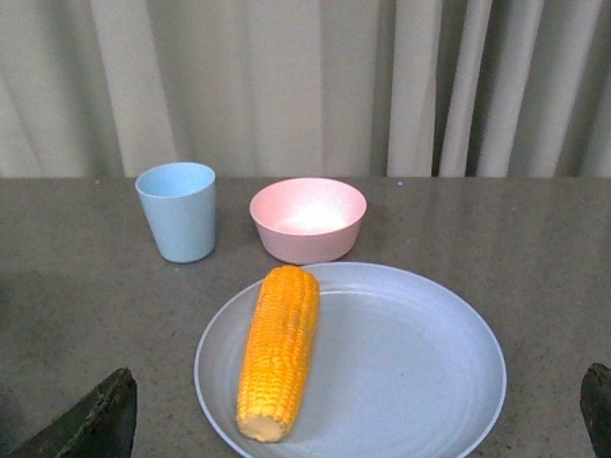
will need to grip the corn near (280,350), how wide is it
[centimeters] about 4.8 centimeters
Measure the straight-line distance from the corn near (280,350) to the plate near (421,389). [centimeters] about 10.9 centimeters
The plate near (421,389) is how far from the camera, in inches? about 15.6 inches
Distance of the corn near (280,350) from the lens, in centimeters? about 37.6 centimeters
